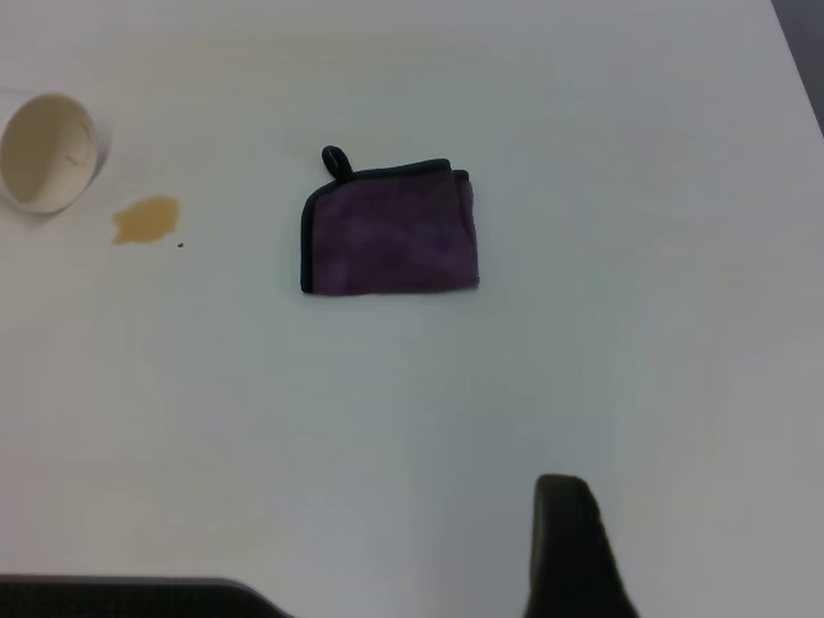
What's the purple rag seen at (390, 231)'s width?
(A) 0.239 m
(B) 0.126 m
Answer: (B) 0.126 m
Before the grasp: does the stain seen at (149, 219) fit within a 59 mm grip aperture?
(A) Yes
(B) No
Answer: (A) Yes
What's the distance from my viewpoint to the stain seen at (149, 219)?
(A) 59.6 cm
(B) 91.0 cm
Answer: (A) 59.6 cm
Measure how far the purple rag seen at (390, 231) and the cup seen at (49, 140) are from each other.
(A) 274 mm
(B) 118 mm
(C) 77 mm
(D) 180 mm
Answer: (A) 274 mm
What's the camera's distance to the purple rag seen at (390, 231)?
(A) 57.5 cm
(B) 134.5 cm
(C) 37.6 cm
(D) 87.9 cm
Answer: (A) 57.5 cm
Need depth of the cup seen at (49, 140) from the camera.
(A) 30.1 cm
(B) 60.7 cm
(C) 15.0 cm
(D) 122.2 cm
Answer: (B) 60.7 cm
